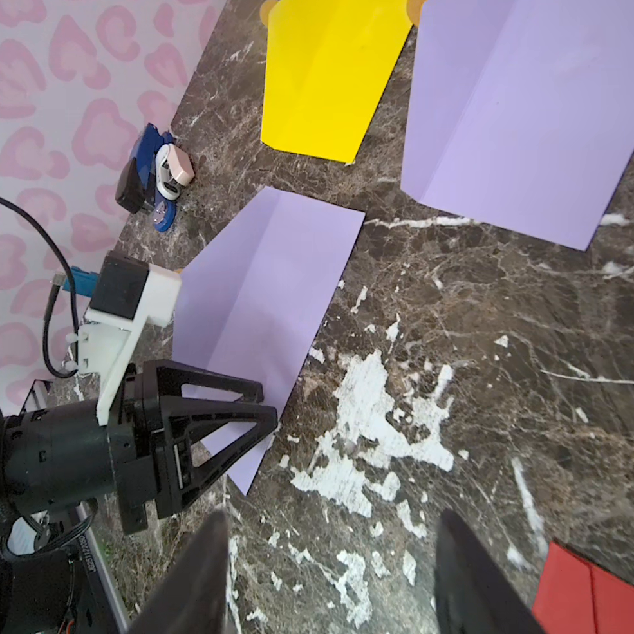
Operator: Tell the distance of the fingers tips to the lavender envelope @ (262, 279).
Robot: About 0.303m.
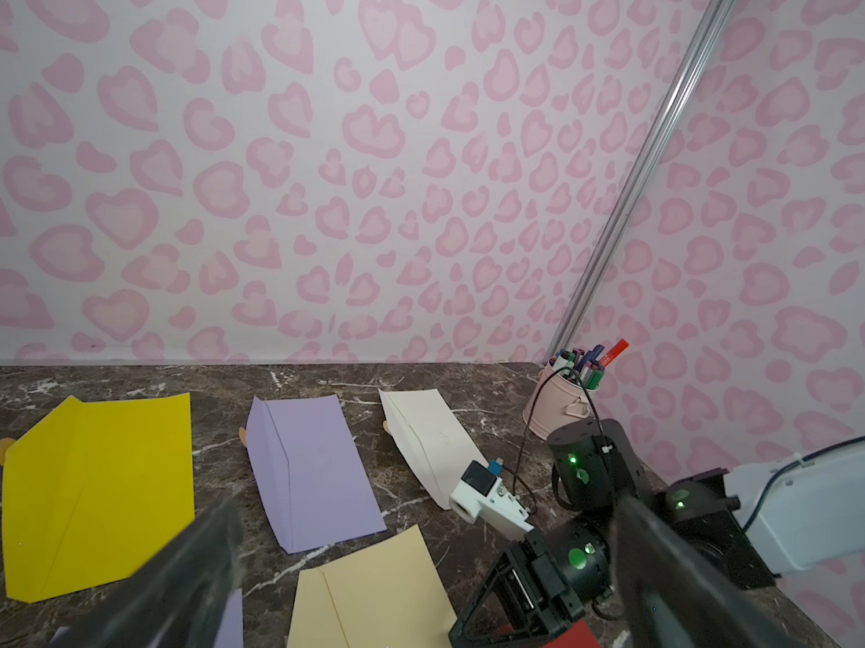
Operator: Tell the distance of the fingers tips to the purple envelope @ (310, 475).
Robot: About 0.423m.
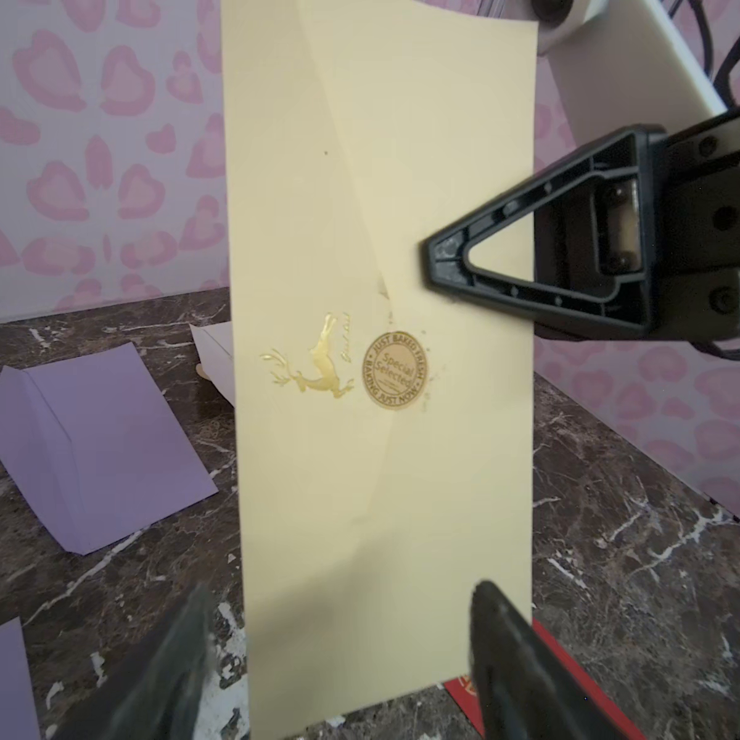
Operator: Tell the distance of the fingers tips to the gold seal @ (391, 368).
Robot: About 0.065m.
